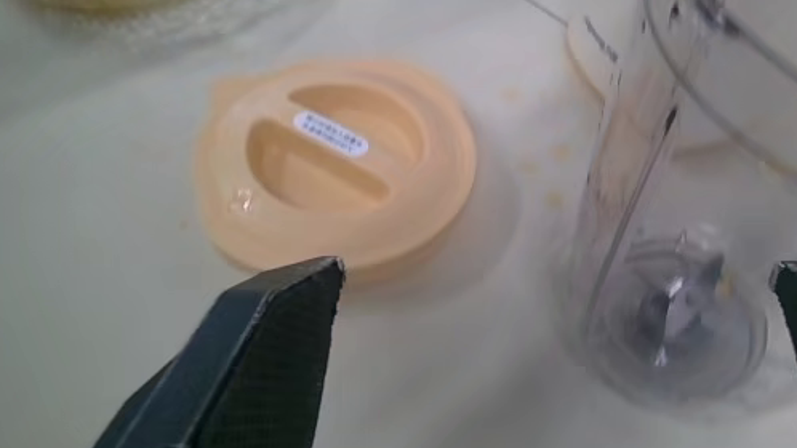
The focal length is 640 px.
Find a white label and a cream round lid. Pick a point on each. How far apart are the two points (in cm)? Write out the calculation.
White label: at (314, 125), depth ≈ 29.5 cm
Cream round lid: at (328, 157), depth ≈ 29.0 cm
Gap in the image plane ≈ 1.7 cm
Depth gap = 29.5 − 29.0 = 0.5 cm
Straight-line distance = √(gap in the image plane² + depth gap²) = √(1.7² + 0.5²) = 1.8 cm
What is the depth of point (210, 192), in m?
0.28
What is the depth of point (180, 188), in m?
0.29
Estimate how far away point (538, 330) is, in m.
0.27
